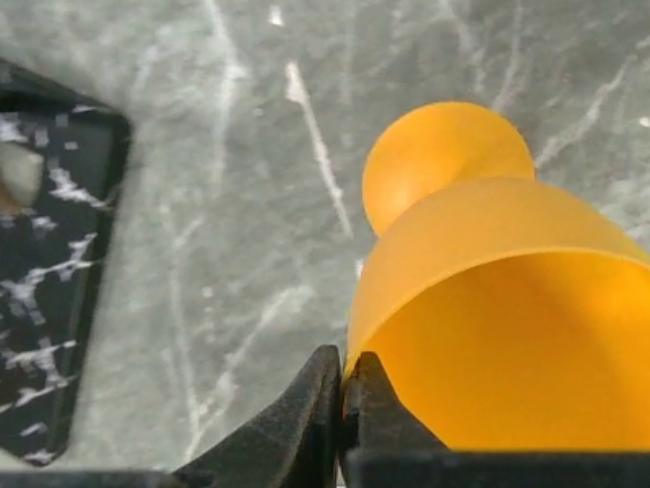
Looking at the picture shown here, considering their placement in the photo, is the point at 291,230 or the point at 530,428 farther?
the point at 291,230

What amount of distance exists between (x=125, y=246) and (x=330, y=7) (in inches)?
7.61

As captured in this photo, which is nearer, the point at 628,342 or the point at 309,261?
the point at 628,342

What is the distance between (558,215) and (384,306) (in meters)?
0.043

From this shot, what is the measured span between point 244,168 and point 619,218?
20.5 cm

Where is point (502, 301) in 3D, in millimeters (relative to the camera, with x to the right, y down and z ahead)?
(57, 19, 202)

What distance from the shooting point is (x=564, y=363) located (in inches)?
7.06

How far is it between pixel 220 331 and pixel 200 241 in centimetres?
5.7

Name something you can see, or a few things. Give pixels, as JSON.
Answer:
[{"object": "orange wine glass", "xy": [540, 308]}, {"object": "wine glass rack", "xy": [4, 243]}]

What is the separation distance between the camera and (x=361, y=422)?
9.6 centimetres

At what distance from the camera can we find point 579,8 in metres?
0.297

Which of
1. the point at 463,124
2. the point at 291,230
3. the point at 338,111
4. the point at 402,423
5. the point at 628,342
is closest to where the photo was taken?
the point at 402,423

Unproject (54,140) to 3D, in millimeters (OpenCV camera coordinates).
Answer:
(-157, -60, 389)

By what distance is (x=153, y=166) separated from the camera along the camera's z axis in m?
0.393

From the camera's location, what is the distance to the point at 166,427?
43.5cm

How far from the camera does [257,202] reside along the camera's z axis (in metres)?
0.375

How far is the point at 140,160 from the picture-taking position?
0.395 meters

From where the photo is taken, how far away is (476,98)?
322 millimetres
